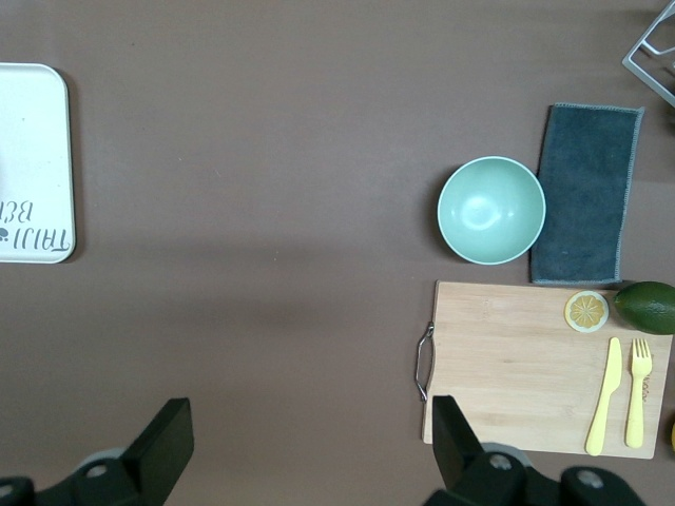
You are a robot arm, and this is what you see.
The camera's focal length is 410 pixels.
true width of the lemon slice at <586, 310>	5.9 cm
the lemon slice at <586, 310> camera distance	55.0 cm
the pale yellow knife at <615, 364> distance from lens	56.1 cm
